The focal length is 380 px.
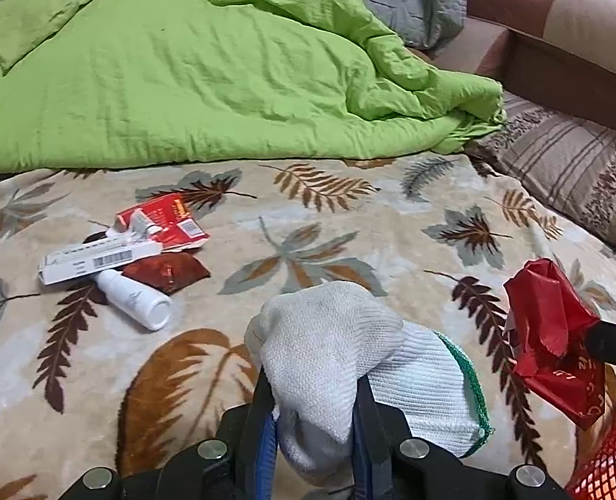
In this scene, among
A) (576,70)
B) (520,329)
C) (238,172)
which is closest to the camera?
(520,329)

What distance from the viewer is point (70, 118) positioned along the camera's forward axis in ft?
1.52

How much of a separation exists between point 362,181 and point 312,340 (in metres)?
0.46

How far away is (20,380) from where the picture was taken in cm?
20.8

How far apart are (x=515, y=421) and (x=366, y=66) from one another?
0.71 metres

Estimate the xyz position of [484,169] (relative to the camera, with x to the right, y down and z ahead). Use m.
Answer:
(0.352, -0.167, 0.696)

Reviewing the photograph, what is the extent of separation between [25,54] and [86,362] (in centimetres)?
53.2

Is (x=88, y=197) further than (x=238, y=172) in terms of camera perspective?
No

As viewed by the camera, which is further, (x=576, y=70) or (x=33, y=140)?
(x=576, y=70)

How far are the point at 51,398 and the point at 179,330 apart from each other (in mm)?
118

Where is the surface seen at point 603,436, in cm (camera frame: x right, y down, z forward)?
(28.4, 17.2, 24.8)

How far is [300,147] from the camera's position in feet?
1.96

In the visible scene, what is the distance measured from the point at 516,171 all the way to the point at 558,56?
16.64 inches

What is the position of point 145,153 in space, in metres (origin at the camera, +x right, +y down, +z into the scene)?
(-0.238, -0.144, 0.512)

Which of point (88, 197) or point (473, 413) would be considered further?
point (88, 197)

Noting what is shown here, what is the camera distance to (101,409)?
21.0cm

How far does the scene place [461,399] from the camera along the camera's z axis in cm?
13.3

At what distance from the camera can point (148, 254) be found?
32.8 cm

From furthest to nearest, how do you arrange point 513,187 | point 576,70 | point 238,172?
point 576,70
point 513,187
point 238,172

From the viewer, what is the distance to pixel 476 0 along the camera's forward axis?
893 mm

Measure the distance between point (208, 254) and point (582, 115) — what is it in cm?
93.4

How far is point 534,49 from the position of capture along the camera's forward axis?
80.5cm

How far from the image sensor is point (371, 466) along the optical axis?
0.236ft
